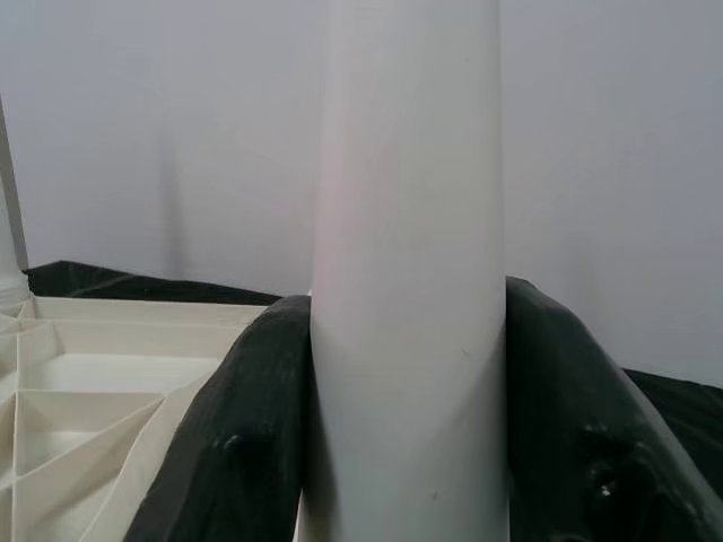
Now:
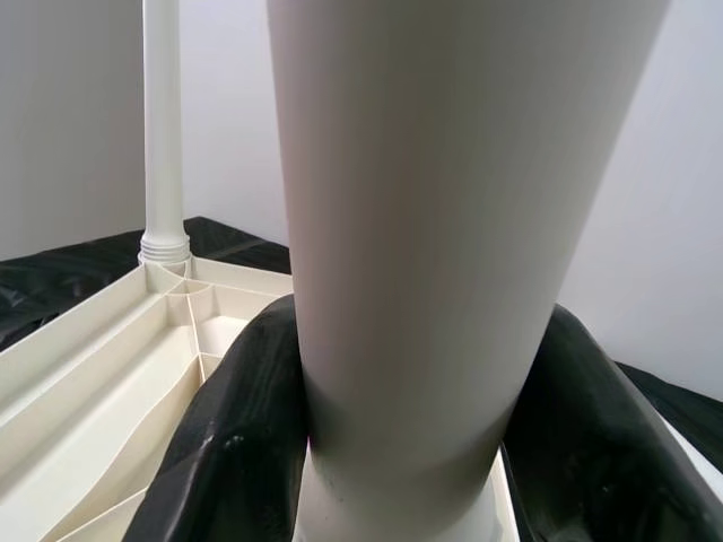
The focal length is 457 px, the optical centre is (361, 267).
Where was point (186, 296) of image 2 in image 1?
[16, 336]
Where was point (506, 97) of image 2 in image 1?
out of view
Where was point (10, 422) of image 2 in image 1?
out of view
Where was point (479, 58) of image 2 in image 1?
out of view
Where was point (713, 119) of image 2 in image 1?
[515, 112]
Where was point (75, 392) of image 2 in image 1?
out of view
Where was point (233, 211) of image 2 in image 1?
[96, 250]
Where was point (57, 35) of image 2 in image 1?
out of view
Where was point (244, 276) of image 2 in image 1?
[93, 308]
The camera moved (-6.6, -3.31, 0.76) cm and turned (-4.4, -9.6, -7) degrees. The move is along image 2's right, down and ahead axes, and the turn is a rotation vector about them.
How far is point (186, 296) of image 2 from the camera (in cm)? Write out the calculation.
In image 1: (16, 336)
Lens distortion: small
Corrected for the turn = (16, 336) rotated by (4.4, 9.6, 7) degrees = (122, 262)
Disparity in x = 122 - 186 = -64 px
Pixels from centre = 122 - 361 = -239 px
Depth = (focal length * move right - pixels from centre * move ahead) / disparity = (457 * (-6.6) - (-239) * 0.76) / (-64) = (-3016.2 - (-181.64)) / (-64) = -2834.56 / (-64) = 44.3 cm
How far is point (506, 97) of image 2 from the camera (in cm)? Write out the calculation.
In image 1: out of view, so can't triangulate
Depth by eye ≈ 4.9 cm
